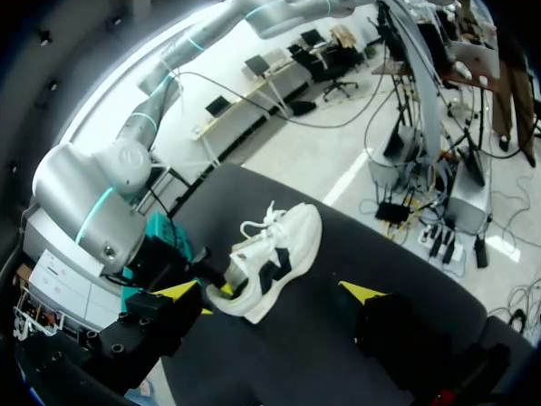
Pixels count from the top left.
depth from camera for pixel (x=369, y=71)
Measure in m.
approx. 2.67 m
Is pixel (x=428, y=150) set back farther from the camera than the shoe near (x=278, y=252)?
yes
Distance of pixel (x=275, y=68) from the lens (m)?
approx. 2.80 m
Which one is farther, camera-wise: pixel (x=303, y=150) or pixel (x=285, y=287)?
pixel (x=303, y=150)
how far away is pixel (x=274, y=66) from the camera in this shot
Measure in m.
approx. 2.90 m
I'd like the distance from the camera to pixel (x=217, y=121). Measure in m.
approx. 2.46 m
